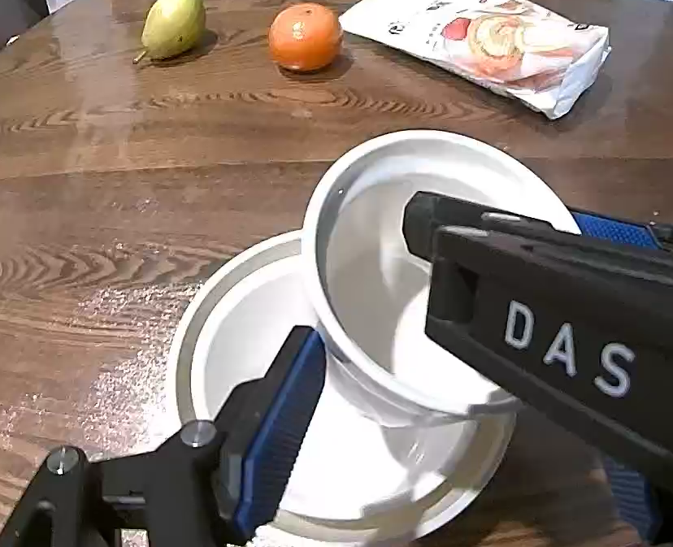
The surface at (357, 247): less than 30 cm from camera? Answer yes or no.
Yes
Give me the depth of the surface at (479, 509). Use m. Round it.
0.21
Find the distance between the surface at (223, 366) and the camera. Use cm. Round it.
20
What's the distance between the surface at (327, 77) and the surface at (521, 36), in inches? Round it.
6
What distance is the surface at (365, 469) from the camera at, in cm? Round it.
16
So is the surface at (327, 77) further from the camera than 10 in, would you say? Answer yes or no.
Yes
